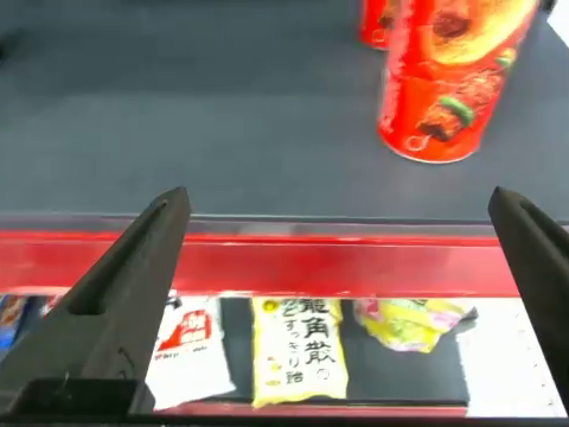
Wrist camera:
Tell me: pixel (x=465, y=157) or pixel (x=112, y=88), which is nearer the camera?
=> Pixel (x=465, y=157)
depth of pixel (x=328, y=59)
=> 34.3 centimetres
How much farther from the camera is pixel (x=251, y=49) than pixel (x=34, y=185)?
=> 9.5 centimetres
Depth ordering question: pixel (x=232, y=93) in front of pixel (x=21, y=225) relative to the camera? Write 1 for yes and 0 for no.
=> 0
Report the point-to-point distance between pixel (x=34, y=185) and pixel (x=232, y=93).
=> 15.3 centimetres
